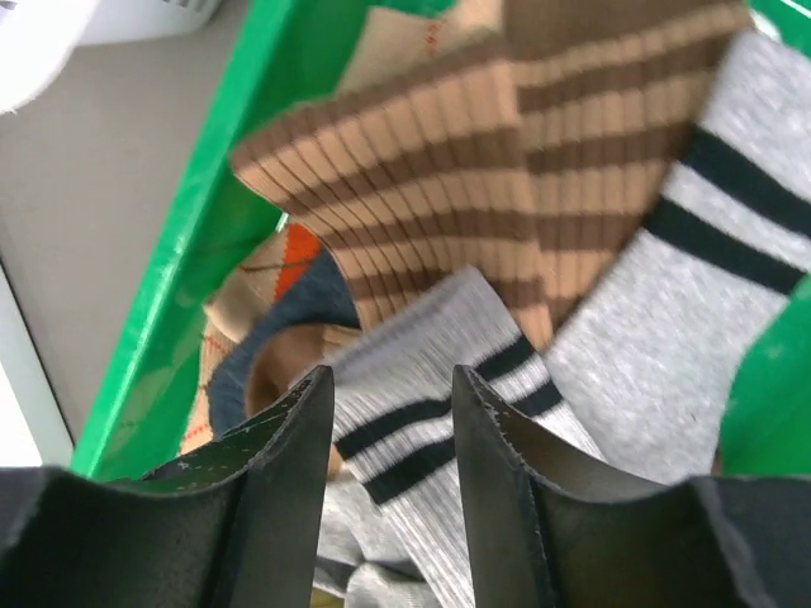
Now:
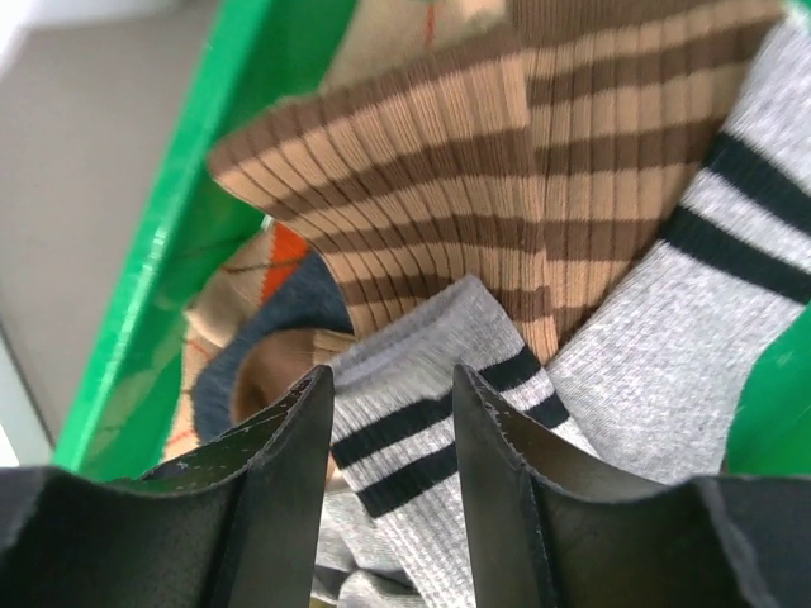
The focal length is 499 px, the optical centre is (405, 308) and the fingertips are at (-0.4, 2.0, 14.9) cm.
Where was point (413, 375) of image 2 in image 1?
[416, 364]
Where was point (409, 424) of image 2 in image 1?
[413, 415]
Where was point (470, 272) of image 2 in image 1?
[469, 263]
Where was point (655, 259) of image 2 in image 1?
[640, 248]
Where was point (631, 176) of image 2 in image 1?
[617, 173]
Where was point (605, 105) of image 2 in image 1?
[592, 110]
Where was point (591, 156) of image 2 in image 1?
[580, 155]
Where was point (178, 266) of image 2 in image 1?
[199, 262]
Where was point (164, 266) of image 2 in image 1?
[186, 260]
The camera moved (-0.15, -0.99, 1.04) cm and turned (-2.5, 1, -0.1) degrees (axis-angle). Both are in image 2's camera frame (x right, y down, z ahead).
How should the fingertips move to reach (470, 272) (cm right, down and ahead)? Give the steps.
Match in image 1: (469, 263)
Lens distortion: small
Without the rotation = (469, 263) rotated by (2.5, -1, 0.1) degrees = (461, 241)
Disparity in y = 241 − 272 = -31 px
Pixels from centre = 241 − 308 = -67 px
Depth = (focal length × move down − pixels from centre × move ahead) / disparity = (499 × (-0.99) − (-67) × 1.04) / (-31) = (-494.01 − (-69.68)) / (-31) = -424.33 / (-31) = 13.7 cm
Right of the camera = (x − centre x) × depth / focal length = (470 − 405) × 13.7 / 499 = 1.8 cm
Down from the camera = (y − centre y) × depth / focal length = (272 − 308) × 13.7 / 499 = -1.0 cm
From the fingertips = (right, down, depth) − fingertips = (1.8, -1.0, 13.7) − (-0.4, 2.0, 14.9) = (2.2, -3.0, -1.2) cm
Would closing now pinch that exact spot? no
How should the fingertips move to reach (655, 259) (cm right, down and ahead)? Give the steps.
Match in image 1: (640, 248)
Lens distortion: small
Without the rotation = (640, 248) rotated by (2.5, -1, 0.1) degrees = (631, 227)
Disparity in y = 227 − 259 = -32 px
Pixels from centre = 227 − 308 = -81 px
Depth = (focal length × move down − pixels from centre × move ahead) / disparity = (499 × (-0.99) − (-81) × 1.04) / (-32) = (-494.01 − (-84.24)) / (-32) = -409.77 / (-32) = 12.8 cm
Right of the camera = (x − centre x) × depth / focal length = (655 − 405) × 12.8 / 499 = 6.4 cm
Down from the camera = (y − centre y) × depth / focal length = (259 − 308) × 12.8 / 499 = -1.3 cm
From the fingertips = (right, down, depth) − fingertips = (6.4, -1.3, 12.8) − (-0.4, 2.0, 14.9) = (6.8, -3.3, -2.1) cm
Would closing now pinch that exact spot? no
